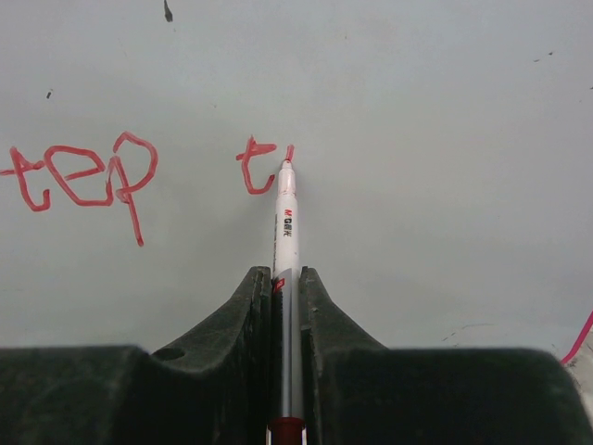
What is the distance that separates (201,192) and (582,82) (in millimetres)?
194

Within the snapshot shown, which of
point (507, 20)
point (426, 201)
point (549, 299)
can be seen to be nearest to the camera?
point (507, 20)

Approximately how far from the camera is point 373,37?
0.171m

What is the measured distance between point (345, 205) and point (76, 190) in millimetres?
134

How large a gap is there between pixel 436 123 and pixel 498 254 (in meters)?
0.104

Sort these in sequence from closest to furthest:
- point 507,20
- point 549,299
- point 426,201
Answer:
point 507,20, point 426,201, point 549,299

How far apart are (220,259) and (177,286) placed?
3.2 centimetres

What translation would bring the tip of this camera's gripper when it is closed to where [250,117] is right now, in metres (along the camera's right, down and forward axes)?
(-0.018, -0.068, 0.034)

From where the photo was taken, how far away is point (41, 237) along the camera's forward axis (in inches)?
8.04

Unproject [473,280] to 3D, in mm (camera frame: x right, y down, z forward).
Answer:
(115, 38, 258)

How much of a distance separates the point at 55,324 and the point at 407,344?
0.231 metres

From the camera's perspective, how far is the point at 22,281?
0.217 m

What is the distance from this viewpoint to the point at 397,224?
22.7 cm

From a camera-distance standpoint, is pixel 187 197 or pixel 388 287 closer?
pixel 187 197

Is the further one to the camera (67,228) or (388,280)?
(388,280)

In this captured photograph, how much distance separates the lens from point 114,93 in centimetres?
17.1

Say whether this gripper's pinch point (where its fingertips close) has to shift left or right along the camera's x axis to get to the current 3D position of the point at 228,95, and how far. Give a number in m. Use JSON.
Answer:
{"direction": "left", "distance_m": 0.027}

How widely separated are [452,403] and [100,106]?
0.600 ft

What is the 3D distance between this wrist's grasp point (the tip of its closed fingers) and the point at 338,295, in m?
0.110

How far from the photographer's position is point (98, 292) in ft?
0.746

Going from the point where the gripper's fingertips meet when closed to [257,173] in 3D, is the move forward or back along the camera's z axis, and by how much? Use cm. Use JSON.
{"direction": "forward", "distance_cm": 5.0}

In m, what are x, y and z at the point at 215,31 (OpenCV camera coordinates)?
(-0.033, -0.077, 0.163)

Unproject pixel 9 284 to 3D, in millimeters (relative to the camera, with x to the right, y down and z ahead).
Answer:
(-155, 33, 217)

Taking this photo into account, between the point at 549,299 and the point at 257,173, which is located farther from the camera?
the point at 549,299

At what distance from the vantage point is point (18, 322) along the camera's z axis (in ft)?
0.760

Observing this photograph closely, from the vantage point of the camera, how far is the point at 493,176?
8.50 inches

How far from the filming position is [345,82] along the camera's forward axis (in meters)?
0.180
